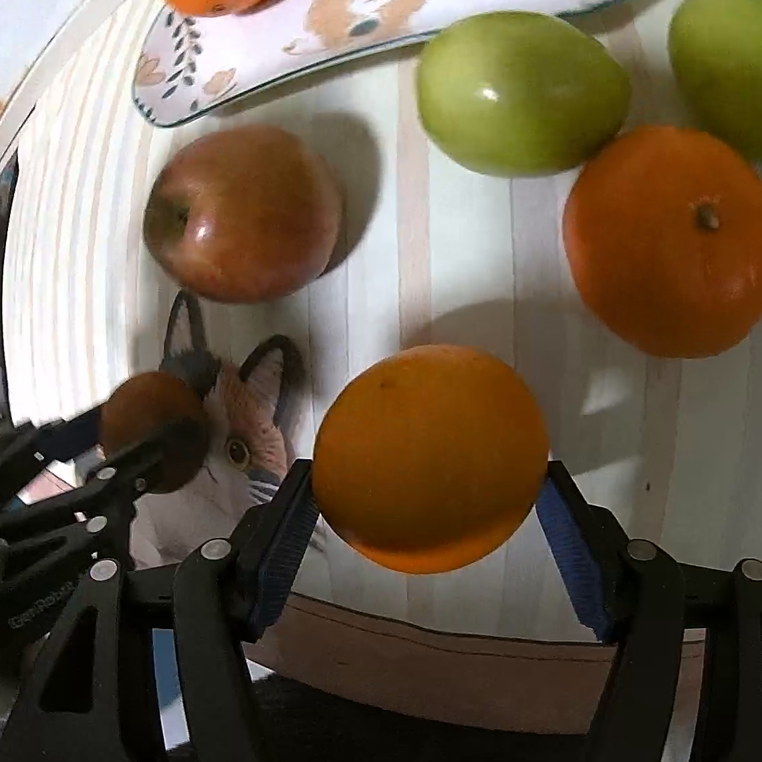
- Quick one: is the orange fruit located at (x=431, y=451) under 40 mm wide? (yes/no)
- no
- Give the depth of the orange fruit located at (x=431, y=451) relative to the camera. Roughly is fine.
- about 84 mm
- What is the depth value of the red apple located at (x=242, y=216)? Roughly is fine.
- about 102 mm
